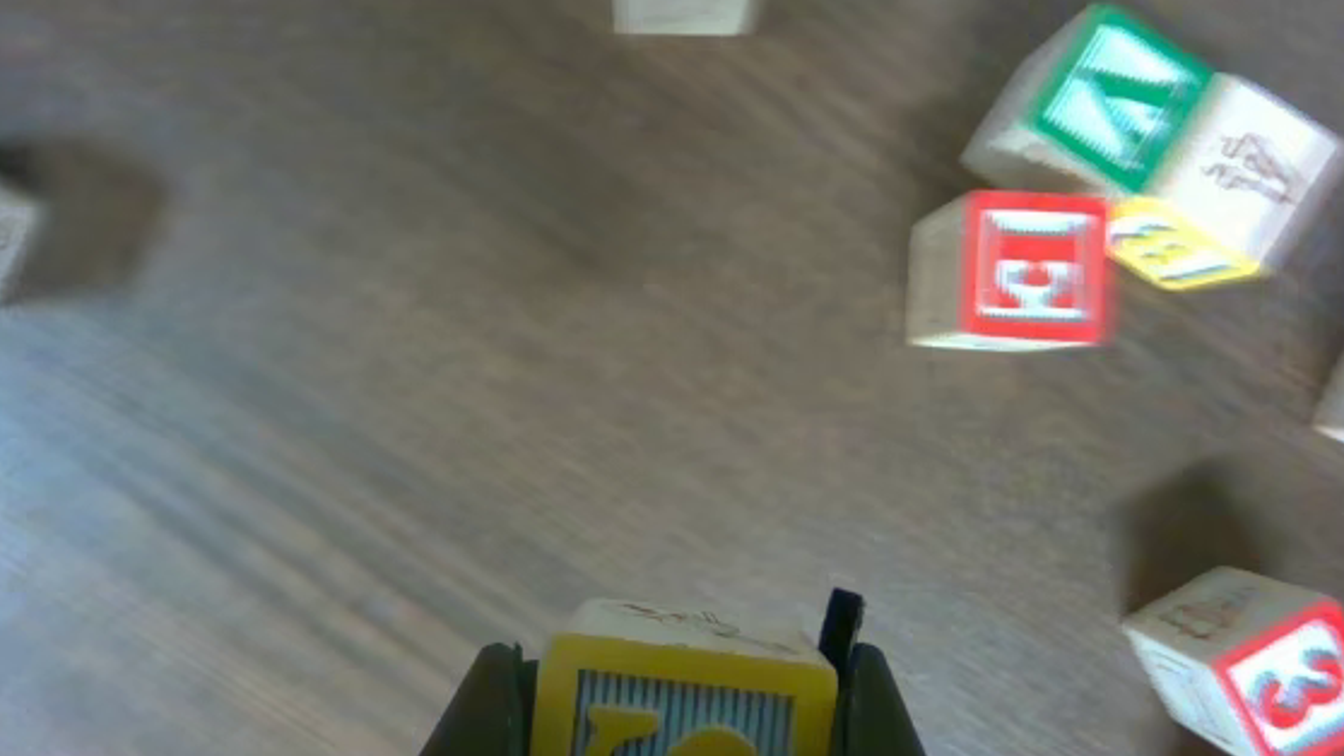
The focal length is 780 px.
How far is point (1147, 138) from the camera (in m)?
0.160
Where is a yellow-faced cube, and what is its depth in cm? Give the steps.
Location: (682, 697)
Edges: (536, 717), (826, 746)
Apparent size = sqrt((826 - 536)**2 + (746 - 717)**2) = 291 px
True size ~ 2.8 cm
Depth = focal length * true size / apparent size = 780 * 2.8 / 291 = 7.5 cm
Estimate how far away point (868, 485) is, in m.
0.193
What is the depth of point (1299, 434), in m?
0.193
